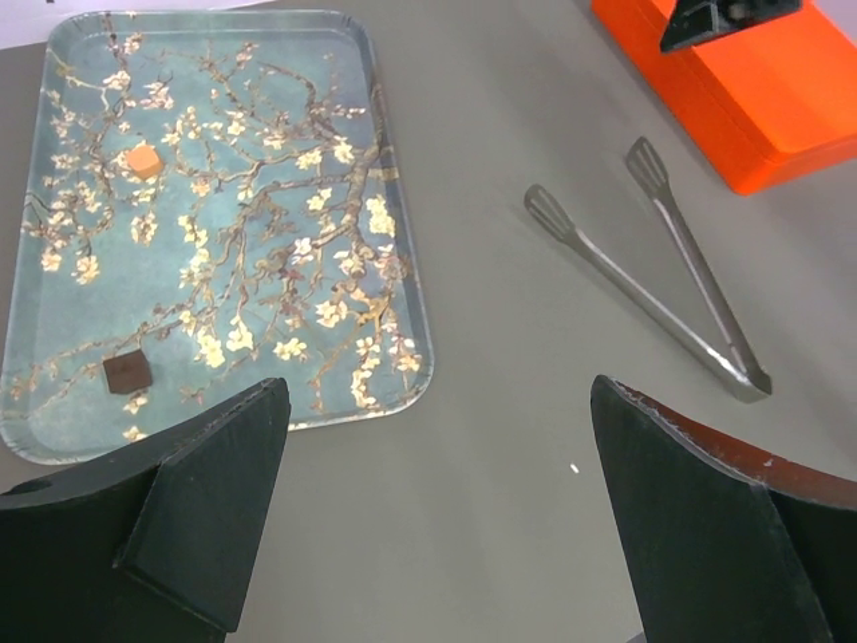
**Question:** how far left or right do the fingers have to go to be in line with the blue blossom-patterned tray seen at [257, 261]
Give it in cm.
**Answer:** Left by 15.3 cm.

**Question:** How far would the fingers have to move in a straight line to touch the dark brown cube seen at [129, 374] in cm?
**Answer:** Approximately 31.5 cm.

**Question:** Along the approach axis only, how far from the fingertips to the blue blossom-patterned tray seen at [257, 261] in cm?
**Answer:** Approximately 23.9 cm.

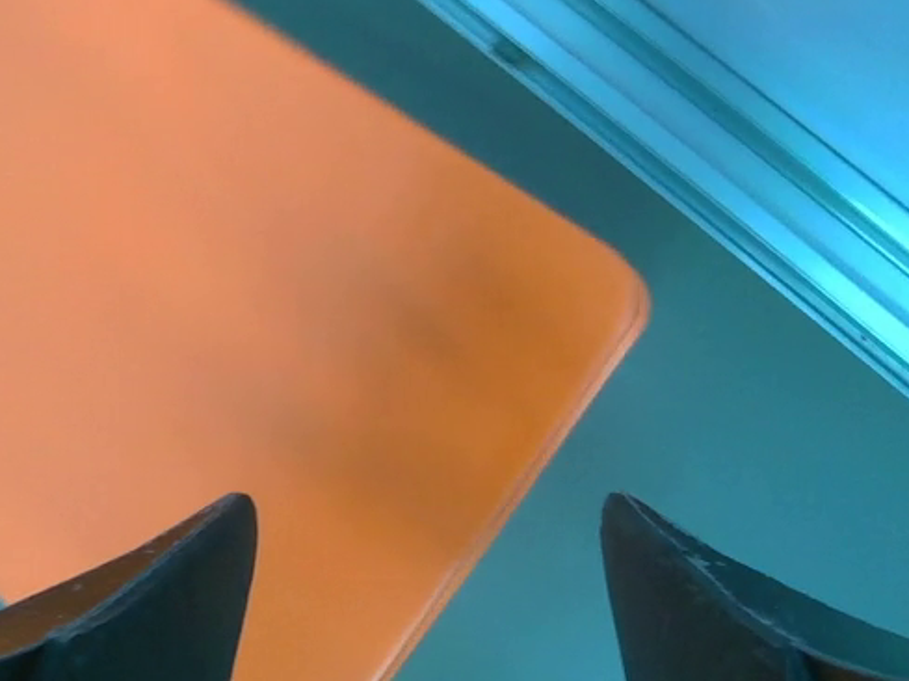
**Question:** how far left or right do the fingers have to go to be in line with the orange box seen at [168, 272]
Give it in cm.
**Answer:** Left by 7.8 cm.

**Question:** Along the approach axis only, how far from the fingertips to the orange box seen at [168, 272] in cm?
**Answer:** Approximately 8.9 cm.

